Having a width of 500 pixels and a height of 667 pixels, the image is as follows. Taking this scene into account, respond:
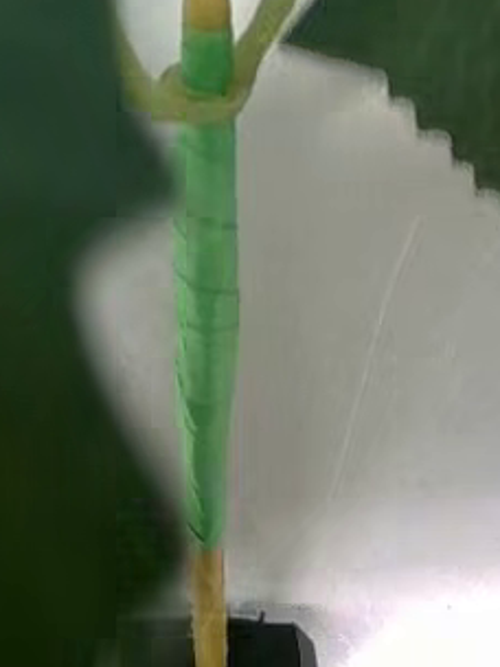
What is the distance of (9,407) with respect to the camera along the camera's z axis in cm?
10.0

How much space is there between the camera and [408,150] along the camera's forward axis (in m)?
0.09

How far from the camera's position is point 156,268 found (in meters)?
0.09

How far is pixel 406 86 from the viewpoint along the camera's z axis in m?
0.07

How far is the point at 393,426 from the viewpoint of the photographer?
0.327 feet

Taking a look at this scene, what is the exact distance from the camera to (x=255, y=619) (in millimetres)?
110

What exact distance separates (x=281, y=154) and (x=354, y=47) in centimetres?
1.4

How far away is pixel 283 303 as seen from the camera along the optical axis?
0.09 meters

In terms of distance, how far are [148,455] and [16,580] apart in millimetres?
25

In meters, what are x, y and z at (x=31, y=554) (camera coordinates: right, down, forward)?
(-0.027, 0.027, 0.109)

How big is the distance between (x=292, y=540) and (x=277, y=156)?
0.05 meters

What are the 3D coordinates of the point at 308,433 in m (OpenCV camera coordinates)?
(0.006, 0.011, 0.100)

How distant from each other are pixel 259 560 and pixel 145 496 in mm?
16

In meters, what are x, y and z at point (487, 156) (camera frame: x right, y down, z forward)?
(0.018, -0.014, 0.065)

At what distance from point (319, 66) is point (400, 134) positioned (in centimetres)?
1.1

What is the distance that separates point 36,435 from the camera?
3.99 inches

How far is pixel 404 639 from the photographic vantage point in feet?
0.37
